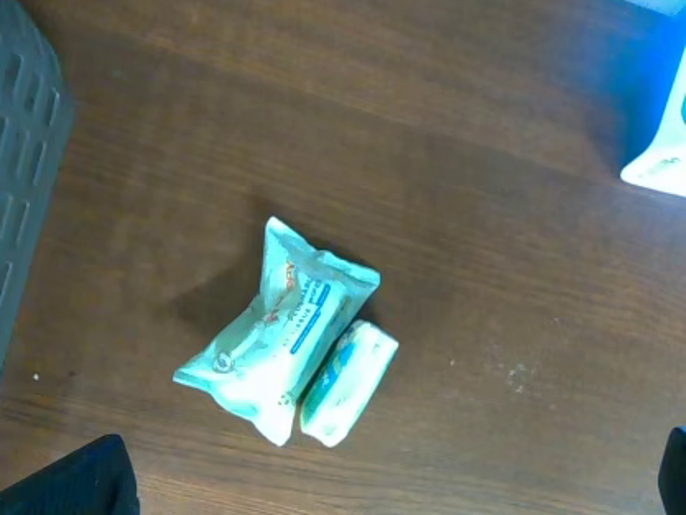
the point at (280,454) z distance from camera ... 365 mm
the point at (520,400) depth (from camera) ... 372 mm
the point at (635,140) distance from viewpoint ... 376 mm
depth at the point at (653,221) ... 386 mm
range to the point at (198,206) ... 379 mm
